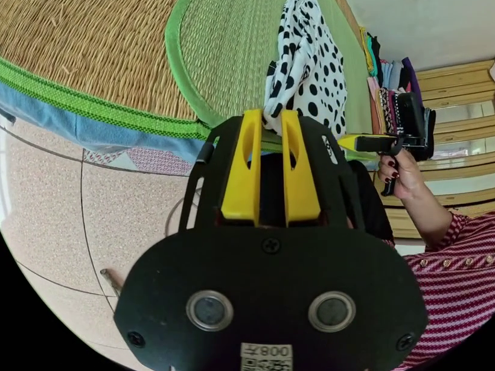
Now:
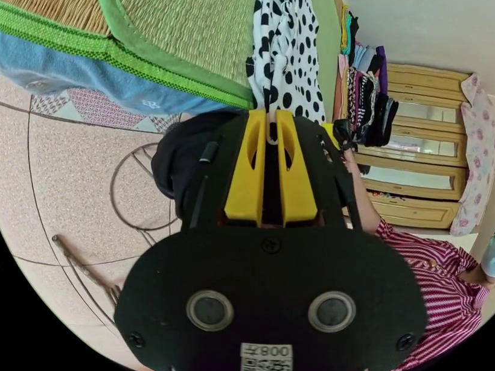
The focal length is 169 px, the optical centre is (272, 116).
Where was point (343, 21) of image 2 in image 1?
[364, 44]
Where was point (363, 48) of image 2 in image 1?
[389, 65]
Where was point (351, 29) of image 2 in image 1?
[373, 50]
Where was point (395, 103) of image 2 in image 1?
[432, 112]
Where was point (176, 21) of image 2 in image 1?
[239, 98]
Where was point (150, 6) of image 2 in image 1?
[219, 92]
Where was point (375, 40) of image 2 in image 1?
[399, 53]
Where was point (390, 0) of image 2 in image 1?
[401, 11]
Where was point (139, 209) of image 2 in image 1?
hidden
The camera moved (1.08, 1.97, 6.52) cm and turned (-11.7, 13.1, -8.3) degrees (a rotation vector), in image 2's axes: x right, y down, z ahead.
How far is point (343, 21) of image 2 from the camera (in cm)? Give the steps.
In image 1: (364, 44)
Lens distortion: too large to triangulate
Estimated depth ≈ 131.8 cm
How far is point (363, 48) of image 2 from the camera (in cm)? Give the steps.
In image 1: (389, 65)
Lens distortion: too large to triangulate
Estimated depth ≈ 164.1 cm
